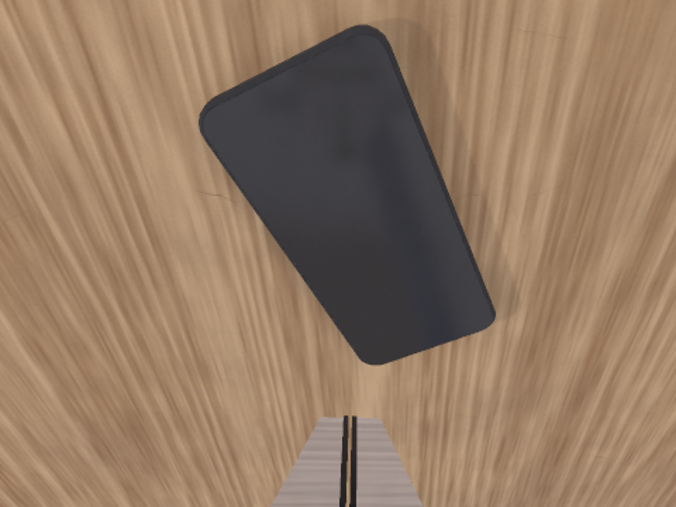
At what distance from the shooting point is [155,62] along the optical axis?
0.16 meters

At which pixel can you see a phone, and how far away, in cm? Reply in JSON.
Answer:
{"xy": [354, 195], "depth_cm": 17.8}

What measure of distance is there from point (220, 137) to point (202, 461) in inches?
9.01

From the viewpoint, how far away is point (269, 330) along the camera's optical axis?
0.23 m

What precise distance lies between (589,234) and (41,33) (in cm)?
22.4

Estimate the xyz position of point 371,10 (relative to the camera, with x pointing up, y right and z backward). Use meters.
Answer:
(0.080, 0.011, -0.148)

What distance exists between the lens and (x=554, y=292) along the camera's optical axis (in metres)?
0.22

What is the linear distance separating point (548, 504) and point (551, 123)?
317mm

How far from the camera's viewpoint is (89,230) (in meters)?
0.20

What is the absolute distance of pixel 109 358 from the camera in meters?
0.24

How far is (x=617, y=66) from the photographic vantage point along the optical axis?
6.15 inches

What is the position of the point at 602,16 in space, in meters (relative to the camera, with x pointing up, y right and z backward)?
(0.080, 0.089, -0.147)

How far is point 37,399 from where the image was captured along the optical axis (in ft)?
0.87

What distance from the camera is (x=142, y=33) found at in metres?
0.15
